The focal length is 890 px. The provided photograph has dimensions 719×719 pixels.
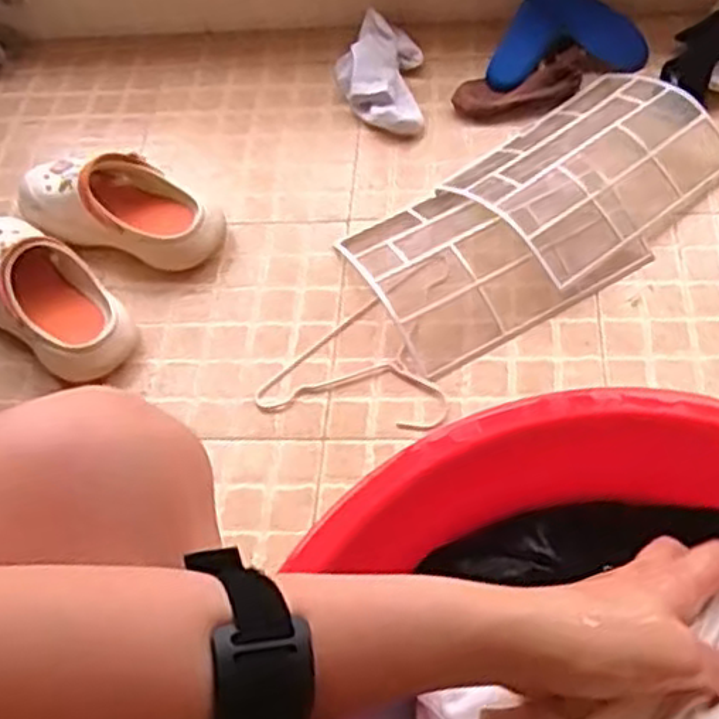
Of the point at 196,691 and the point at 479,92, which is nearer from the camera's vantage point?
the point at 196,691

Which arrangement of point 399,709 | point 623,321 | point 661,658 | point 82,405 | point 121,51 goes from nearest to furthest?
point 661,658
point 82,405
point 399,709
point 623,321
point 121,51

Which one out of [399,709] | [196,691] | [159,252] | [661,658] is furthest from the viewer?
[159,252]

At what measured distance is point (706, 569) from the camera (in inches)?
17.05

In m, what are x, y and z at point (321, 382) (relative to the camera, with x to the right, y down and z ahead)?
(-0.041, 0.025, 1.020)

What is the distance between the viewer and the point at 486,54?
4.020 feet

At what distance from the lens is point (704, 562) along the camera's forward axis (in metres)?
0.436

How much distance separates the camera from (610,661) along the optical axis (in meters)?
0.370

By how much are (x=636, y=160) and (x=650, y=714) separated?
80.7 centimetres

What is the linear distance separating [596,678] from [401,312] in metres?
0.710

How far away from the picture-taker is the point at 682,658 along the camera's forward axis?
376 millimetres

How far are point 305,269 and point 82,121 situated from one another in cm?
43.8

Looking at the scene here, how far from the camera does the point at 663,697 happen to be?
392 millimetres

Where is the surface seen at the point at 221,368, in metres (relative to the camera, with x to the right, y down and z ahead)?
(-0.159, 0.008, 1.058)

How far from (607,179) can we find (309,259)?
15.13 inches

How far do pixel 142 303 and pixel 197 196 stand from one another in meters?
0.153

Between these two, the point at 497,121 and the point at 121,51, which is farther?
the point at 121,51

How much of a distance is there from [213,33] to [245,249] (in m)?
0.412

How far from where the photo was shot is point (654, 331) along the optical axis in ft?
3.251

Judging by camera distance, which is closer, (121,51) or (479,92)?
(479,92)

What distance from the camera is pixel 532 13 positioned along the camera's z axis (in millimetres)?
1210

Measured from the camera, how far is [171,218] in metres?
1.108

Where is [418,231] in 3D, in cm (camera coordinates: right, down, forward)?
(7.2, -15.7, 107.1)
